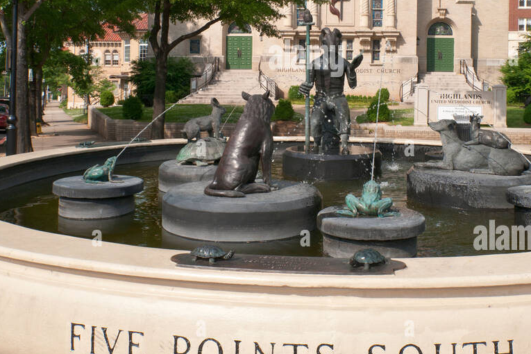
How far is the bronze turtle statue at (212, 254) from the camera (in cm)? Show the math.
Edges: (190, 254), (234, 254)
Physical size ≈ 33.4 cm
Size in pixels = 234 - 190 = 44 px
Focal length ≈ 600 px
Distance = focal length * physical size / size in pixels = 600 * 33.4 / 44 = 455.5 cm
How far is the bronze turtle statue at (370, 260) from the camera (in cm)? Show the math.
Edges: (350, 264), (384, 255)
Physical size ≈ 26.2 cm
Size in pixels = sqrt((384 - 350)^2 + (264 - 255)^2) = 35 px
Distance = focal length * physical size / size in pixels = 600 * 26.2 / 35 = 449.1 cm
